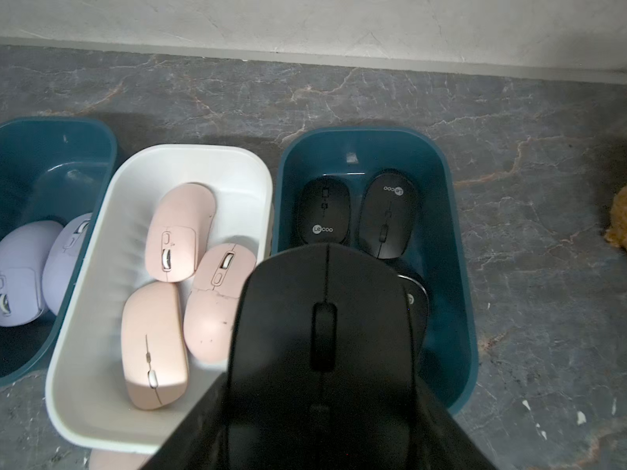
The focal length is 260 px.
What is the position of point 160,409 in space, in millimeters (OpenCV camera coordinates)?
(-142, 151, 249)

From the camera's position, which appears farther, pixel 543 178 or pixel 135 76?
pixel 135 76

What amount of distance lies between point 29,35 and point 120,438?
60.0 cm

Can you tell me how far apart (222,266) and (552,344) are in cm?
33.7

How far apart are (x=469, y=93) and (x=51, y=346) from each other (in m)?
0.522

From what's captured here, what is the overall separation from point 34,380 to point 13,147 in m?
0.237

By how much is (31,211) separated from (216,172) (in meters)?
0.246

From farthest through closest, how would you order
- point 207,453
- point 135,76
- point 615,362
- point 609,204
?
point 135,76 → point 609,204 → point 615,362 → point 207,453

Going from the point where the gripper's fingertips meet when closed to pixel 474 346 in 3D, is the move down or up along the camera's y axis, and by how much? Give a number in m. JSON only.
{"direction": "down", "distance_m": 0.029}

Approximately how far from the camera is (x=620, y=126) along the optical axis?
0.330 metres

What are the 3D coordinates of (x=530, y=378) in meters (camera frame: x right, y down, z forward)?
(0.210, 0.129, 0.249)

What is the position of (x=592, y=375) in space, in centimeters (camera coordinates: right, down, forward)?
(27.0, 12.7, 24.8)

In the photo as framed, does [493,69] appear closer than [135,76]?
Yes

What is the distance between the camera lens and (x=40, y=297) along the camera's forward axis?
10.75 inches

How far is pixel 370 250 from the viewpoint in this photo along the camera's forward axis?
0.266 metres

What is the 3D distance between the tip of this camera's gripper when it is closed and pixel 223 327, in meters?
0.172

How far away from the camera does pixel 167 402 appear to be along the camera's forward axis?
24.0 cm

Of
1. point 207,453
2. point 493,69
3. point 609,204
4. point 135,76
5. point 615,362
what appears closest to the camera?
point 207,453

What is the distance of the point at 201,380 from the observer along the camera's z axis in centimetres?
26.0

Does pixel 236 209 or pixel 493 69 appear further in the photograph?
pixel 493 69

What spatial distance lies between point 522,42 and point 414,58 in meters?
0.134

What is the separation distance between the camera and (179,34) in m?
0.410

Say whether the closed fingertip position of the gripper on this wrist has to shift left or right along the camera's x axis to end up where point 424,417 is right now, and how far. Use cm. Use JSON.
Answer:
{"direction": "right", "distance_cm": 2.8}

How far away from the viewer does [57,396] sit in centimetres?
20.7

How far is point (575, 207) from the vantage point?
299 mm

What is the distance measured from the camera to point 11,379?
0.699 feet

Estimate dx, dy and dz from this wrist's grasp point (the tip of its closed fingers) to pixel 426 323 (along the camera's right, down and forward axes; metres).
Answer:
(0.103, 0.027, 0.148)
